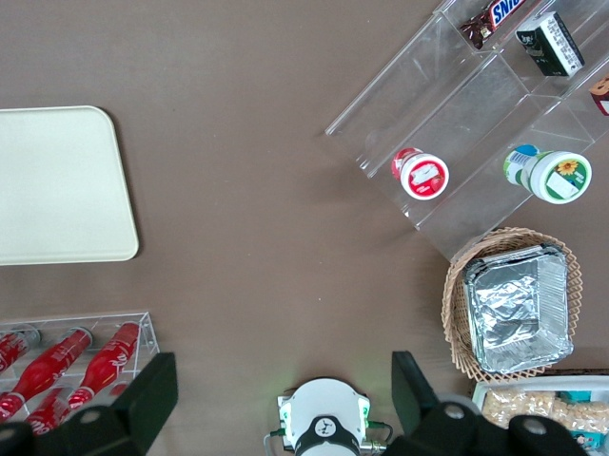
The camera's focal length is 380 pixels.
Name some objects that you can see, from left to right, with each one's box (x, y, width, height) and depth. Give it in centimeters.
- clear plastic organizer: [325, 0, 284, 260]; 57.0 cm
- wicker basket: [442, 228, 140, 154]; 65.5 cm
- foil-wrapped package: [463, 243, 110, 131]; 60.6 cm

